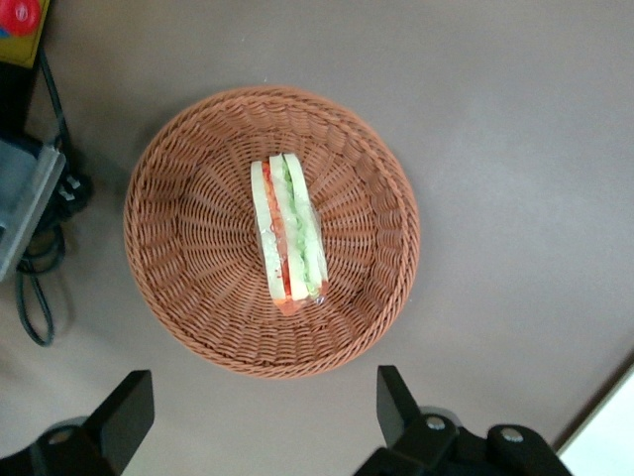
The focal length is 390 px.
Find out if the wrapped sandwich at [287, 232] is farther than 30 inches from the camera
Nope.

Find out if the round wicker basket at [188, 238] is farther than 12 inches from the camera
Yep.

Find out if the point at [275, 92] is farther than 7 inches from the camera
Yep.

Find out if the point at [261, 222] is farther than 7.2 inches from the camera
Yep.

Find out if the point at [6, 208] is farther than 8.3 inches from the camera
Yep.

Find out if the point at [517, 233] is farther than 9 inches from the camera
Yep.

